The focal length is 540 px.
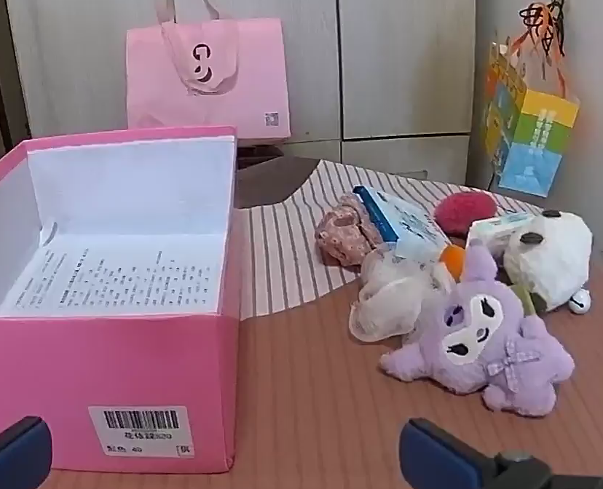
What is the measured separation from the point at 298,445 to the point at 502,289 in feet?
0.552

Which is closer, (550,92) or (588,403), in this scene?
(588,403)

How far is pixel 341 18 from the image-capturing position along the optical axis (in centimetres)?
114.0

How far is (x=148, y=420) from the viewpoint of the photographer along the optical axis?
0.253 m

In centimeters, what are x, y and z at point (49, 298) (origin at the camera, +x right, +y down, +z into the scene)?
(-21.0, 4.3, 42.1)

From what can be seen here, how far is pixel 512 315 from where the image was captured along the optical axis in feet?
1.101

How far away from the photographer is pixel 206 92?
102.8 centimetres

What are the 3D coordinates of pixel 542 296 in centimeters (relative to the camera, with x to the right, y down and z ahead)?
(19.5, 3.7, 40.7)

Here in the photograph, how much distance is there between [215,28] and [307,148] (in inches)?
14.38

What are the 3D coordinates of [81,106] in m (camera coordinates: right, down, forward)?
(-0.470, -0.312, 1.101)

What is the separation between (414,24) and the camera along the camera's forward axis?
1179 millimetres

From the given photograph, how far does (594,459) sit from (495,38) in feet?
3.656

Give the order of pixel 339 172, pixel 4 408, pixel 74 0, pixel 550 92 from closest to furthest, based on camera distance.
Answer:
1. pixel 4 408
2. pixel 339 172
3. pixel 550 92
4. pixel 74 0

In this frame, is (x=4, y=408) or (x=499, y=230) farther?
(x=499, y=230)

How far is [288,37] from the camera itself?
113.5 cm

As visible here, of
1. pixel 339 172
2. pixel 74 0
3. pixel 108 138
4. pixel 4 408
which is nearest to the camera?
pixel 4 408

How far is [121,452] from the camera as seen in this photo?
0.868 feet

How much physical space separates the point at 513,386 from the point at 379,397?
0.087 m

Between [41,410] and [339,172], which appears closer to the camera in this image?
[41,410]

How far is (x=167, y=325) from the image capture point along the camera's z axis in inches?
8.86

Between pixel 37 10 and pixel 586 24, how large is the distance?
106.6 cm

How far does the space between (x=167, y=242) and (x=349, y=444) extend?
10.98 inches

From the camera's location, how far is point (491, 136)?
1.023 metres
